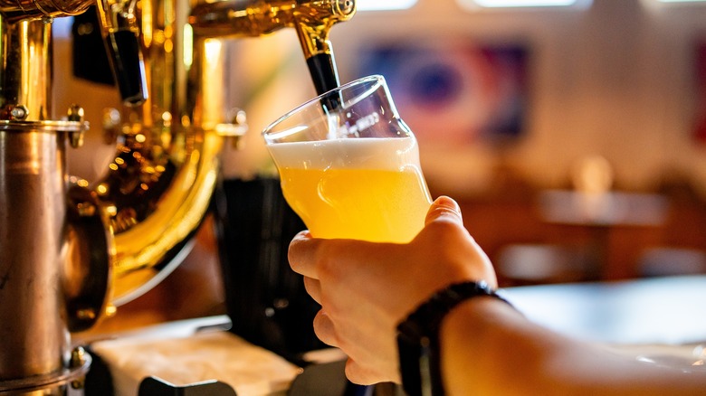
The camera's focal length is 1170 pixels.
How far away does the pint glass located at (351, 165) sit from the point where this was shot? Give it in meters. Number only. 0.740
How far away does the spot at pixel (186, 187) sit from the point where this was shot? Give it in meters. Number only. 0.906
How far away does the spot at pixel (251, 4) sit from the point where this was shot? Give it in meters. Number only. 0.824
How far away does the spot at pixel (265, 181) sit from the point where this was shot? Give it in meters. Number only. 0.940
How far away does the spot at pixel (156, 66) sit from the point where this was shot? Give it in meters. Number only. 0.894
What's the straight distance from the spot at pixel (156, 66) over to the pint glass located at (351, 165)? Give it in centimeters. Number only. 22.9
